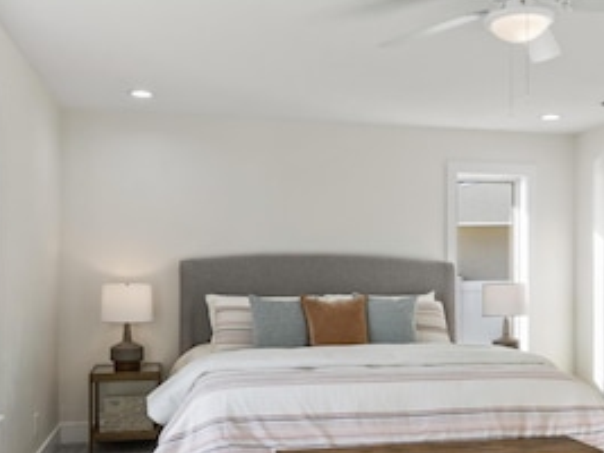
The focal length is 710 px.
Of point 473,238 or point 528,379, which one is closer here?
point 528,379

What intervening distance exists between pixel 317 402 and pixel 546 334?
3.23 m

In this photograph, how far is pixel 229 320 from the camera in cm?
486

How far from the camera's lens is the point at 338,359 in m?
3.79

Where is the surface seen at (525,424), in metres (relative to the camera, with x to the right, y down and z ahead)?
(1.08, 0.95, 3.26)

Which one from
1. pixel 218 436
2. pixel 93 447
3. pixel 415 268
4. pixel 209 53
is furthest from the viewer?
pixel 415 268

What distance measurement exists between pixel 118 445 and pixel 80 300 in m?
1.07

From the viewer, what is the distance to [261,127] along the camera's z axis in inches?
216

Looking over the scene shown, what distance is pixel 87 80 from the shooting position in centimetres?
450

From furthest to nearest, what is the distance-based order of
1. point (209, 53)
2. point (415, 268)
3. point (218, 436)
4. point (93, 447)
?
1. point (415, 268)
2. point (93, 447)
3. point (209, 53)
4. point (218, 436)

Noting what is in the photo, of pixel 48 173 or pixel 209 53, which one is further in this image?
pixel 48 173

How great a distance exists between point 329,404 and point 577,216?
3.50 meters

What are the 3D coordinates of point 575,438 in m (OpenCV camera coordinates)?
(1.31, 1.01, 3.23)

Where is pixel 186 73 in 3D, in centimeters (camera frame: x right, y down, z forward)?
(-66, -87, 428)

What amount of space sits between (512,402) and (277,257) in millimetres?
2442

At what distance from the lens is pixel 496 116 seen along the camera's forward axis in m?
5.26

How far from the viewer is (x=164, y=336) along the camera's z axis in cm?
522

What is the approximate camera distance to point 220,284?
17.0 feet

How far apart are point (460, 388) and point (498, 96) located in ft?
7.16

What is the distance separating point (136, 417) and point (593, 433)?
2918mm

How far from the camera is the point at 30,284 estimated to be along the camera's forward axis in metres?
4.14

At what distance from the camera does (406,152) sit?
223 inches

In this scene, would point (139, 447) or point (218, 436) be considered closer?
point (218, 436)
